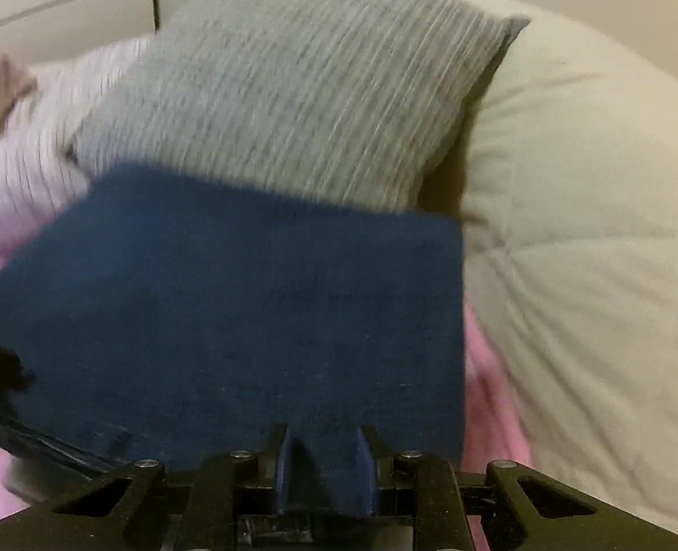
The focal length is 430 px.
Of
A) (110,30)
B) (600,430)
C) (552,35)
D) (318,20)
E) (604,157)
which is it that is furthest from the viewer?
(110,30)

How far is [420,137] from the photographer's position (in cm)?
40.6

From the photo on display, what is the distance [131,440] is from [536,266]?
26.9 cm

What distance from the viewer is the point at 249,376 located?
7.15 inches

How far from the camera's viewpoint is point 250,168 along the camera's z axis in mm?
369

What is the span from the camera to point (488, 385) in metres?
0.314

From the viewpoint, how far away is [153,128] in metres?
0.380

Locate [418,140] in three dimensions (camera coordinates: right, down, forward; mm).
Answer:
(78, -136, 406)

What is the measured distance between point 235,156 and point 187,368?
0.241m

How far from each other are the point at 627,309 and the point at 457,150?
0.251 metres

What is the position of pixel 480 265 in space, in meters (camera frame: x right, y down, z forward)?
(0.119, -0.011, 0.345)

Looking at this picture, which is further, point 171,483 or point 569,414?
point 569,414

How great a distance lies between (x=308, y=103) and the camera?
0.376m

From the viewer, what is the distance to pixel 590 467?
20.2 centimetres

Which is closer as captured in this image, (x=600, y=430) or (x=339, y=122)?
(x=600, y=430)

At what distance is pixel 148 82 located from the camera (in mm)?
392

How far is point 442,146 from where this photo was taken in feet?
1.364

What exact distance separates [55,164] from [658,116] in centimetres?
60.2

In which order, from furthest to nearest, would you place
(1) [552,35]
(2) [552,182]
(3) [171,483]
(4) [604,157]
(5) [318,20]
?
(5) [318,20] → (1) [552,35] → (2) [552,182] → (4) [604,157] → (3) [171,483]

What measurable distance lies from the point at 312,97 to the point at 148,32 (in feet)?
5.234

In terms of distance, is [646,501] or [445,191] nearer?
[646,501]

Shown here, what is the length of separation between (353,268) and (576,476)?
18.9cm

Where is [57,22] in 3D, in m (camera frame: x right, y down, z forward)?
(-1.159, -1.132, 1.279)
